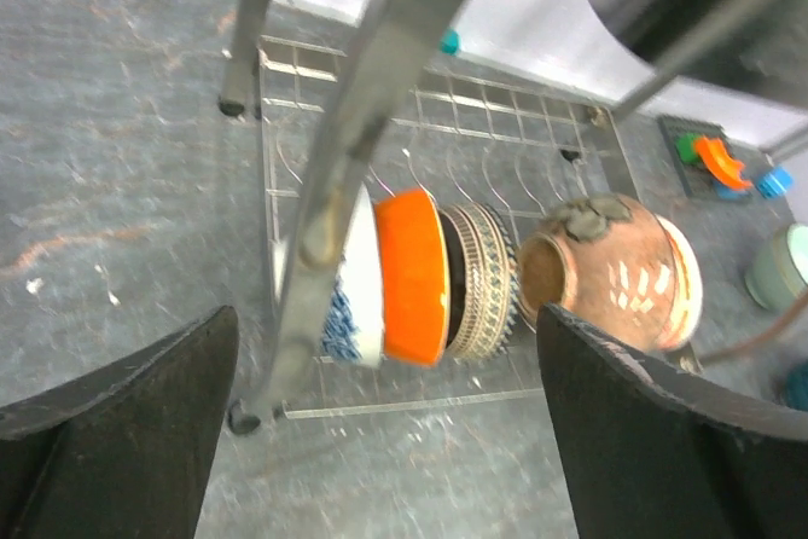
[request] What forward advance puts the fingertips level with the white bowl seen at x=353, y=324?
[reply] 2.7 inches
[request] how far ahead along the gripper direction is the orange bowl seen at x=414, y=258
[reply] 4.0 inches
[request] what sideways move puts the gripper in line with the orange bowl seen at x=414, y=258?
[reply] Right by 0.6 inches
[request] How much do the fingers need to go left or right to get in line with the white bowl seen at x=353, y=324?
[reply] Left by 0.7 inches
